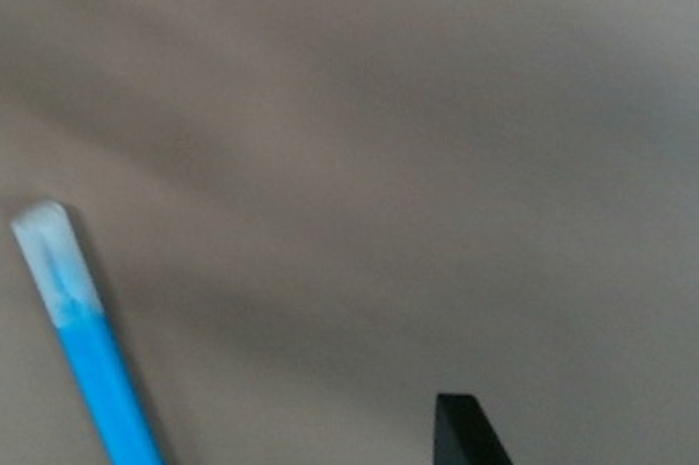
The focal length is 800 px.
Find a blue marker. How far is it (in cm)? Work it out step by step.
Location: (99, 371)
Edge pixels: (81, 388), (128, 368)
Apparent size = sqrt((128 - 81)**2 + (388 - 368)**2) = 51 px
Physical size ~ 1.6 cm
Distance = focal length * physical size / apparent size = 800 * 1.6 / 51 = 25.1 cm
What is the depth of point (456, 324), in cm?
23.8
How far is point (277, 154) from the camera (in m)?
0.22
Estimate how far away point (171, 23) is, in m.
0.21
